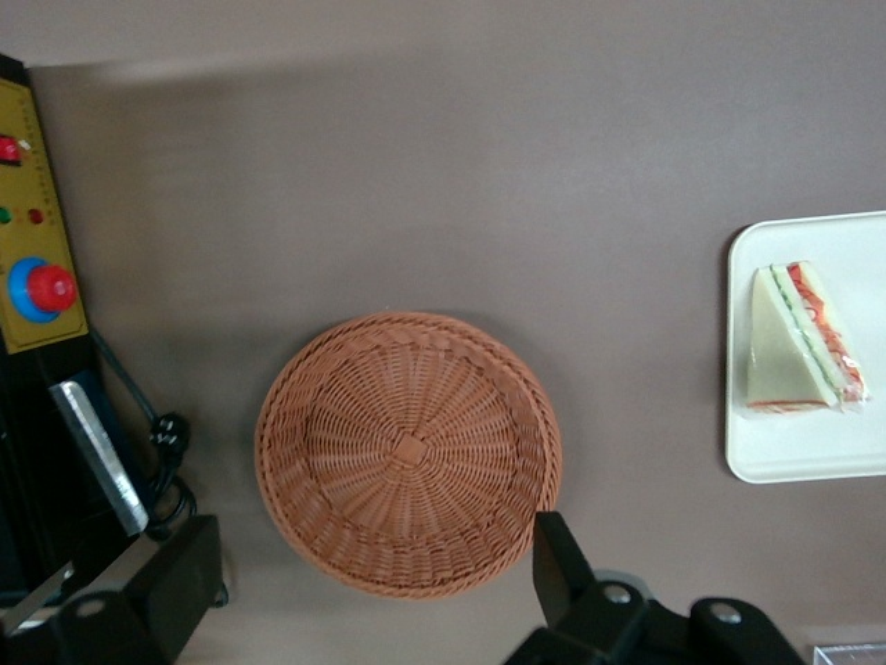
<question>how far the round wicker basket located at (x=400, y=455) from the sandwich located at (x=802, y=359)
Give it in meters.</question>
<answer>about 0.379 m</answer>
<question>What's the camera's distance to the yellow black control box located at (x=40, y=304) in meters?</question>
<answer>about 0.464 m</answer>
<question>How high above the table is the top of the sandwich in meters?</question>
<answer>about 0.105 m</answer>
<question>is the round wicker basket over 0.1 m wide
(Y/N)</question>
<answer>Y</answer>
